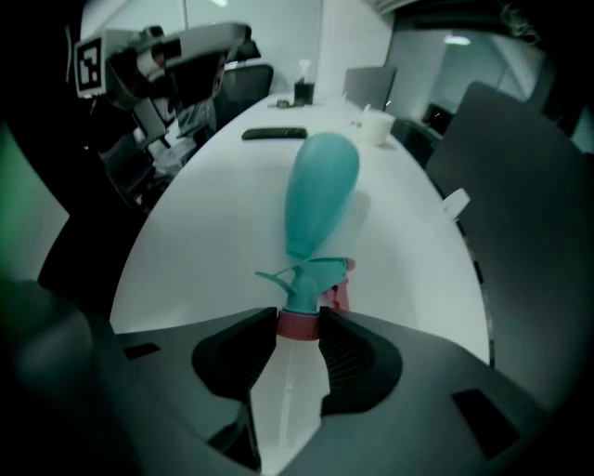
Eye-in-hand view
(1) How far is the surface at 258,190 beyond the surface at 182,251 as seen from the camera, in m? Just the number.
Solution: 0.055
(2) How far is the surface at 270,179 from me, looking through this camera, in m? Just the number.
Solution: 0.220
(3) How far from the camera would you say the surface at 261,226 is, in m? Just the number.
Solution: 0.174
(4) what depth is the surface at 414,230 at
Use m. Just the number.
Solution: 0.177
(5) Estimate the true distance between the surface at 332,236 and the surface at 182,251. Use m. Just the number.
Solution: 0.194
